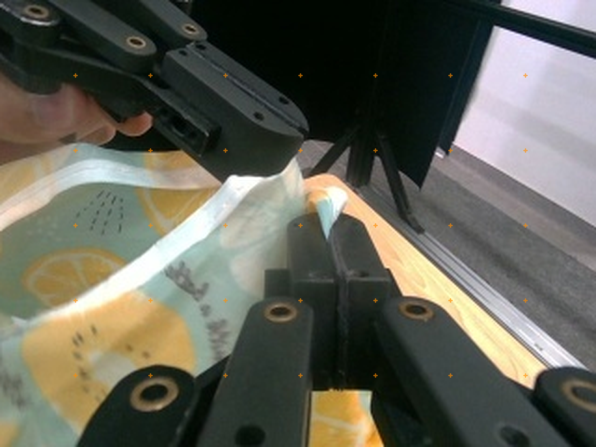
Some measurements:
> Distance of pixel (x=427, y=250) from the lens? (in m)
1.49 m.
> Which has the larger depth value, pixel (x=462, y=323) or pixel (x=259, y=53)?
Pixel (x=259, y=53).
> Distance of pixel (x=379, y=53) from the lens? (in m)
1.40 m.
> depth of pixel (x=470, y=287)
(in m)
1.37 m.
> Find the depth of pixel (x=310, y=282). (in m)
0.08 m.
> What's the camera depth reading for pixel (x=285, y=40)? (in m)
1.25 m.
